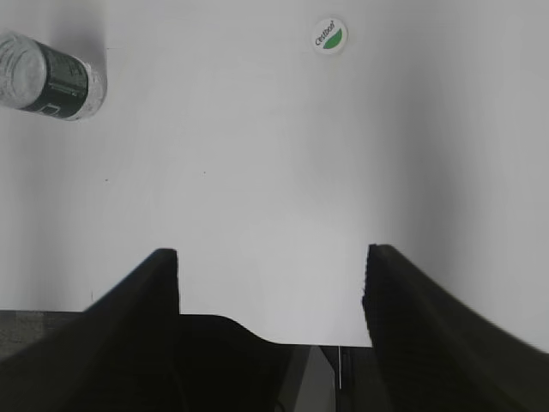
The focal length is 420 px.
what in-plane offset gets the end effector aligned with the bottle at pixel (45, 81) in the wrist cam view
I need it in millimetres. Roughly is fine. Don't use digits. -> one hundred seventy-three millimetres left and fourteen millimetres up
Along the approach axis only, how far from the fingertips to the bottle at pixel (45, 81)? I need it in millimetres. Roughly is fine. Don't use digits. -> two hundred forty-two millimetres
